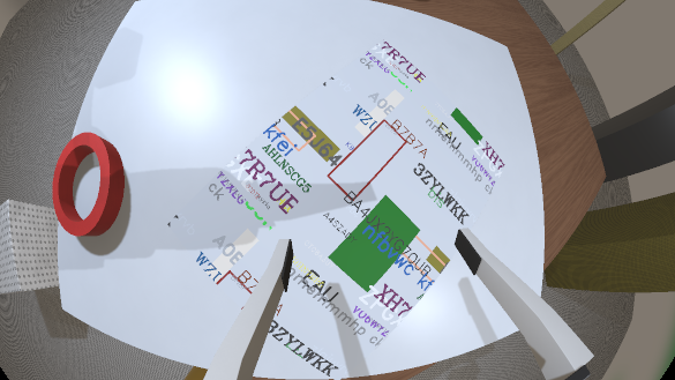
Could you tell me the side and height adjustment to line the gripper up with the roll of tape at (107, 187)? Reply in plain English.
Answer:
Slide 8.9 inches to the left and 0.9 inches up.
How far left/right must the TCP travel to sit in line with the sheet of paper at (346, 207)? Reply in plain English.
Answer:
I'd say 0.6 inches to the left.
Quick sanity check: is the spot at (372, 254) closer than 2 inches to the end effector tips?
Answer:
no
